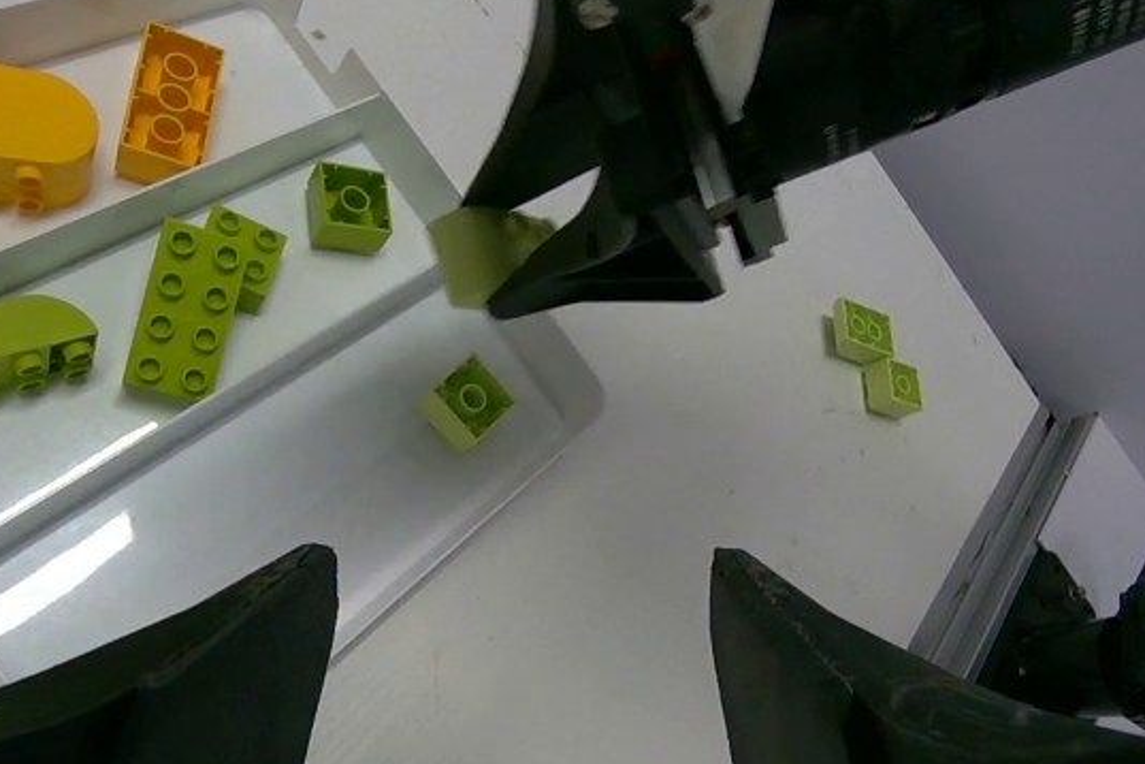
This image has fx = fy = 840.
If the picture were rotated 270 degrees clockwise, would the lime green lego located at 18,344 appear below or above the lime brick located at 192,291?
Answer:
Below.
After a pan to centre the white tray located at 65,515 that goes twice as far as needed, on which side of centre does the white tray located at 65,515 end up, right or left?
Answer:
Right.
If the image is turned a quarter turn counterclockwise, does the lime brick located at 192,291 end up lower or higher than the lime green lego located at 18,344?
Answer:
Higher.
